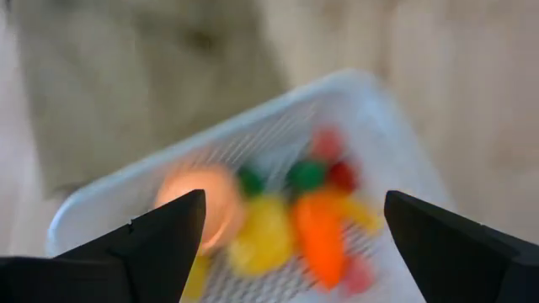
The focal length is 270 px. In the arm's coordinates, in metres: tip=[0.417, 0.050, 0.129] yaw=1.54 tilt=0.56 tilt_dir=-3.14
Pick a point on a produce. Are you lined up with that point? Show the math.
Produce: pixel (278, 220)
Where the gripper would land: (288, 206)
Offset right in the image ~ -0.007 m
Offset up in the image ~ -0.009 m
Image right, in the arm's axes = (cos(yaw), sin(yaw)) = (cos(1.54), sin(1.54)) = (0.031, 1.000)
Image up, in the arm's axes = (-sin(yaw), cos(yaw)) = (-1.000, 0.031)
Move = offset right * image right + offset up * image up = -0.007 * (0.031, 1.000) + (-0.009) * (-1.000, 0.031) = (0.009, -0.007) m
Target = tip + move = (0.417, 0.050) + (0.009, -0.007) = (0.426, 0.043) m
Distance to move = sqrt(0.009**2 + (-0.007)**2) = 0.011 m
Lined up (within 0.02 m)? 0.011 < 0.02, so yes
